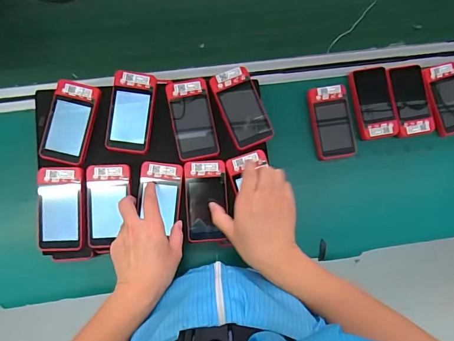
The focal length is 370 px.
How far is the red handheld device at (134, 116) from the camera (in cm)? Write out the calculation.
Opposite edges: (137, 72), (125, 152)
Actual size ~ 12.0 cm
Apparent size = sqrt((137 - 125)**2 + (152 - 72)**2) = 81 px
Depth = focal length * actual size / apparent size = 370 * 12.0 / 81 = 54.8 cm
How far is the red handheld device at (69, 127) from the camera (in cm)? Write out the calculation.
Opposite edges: (80, 83), (59, 162)
Actual size ~ 12.1 cm
Apparent size = sqrt((80 - 59)**2 + (162 - 83)**2) = 82 px
Depth = focal length * actual size / apparent size = 370 * 12.1 / 82 = 54.6 cm
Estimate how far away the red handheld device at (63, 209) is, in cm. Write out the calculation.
Opposite edges: (60, 167), (60, 252)
Actual size ~ 12.4 cm
Apparent size = 252 - 167 = 85 px
Depth = focal length * actual size / apparent size = 370 * 12.4 / 85 = 54.0 cm
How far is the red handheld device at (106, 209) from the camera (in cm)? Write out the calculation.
Opposite edges: (103, 164), (105, 252)
Actual size ~ 12.8 cm
Apparent size = sqrt((105 - 103)**2 + (252 - 164)**2) = 88 px
Depth = focal length * actual size / apparent size = 370 * 12.8 / 88 = 53.8 cm
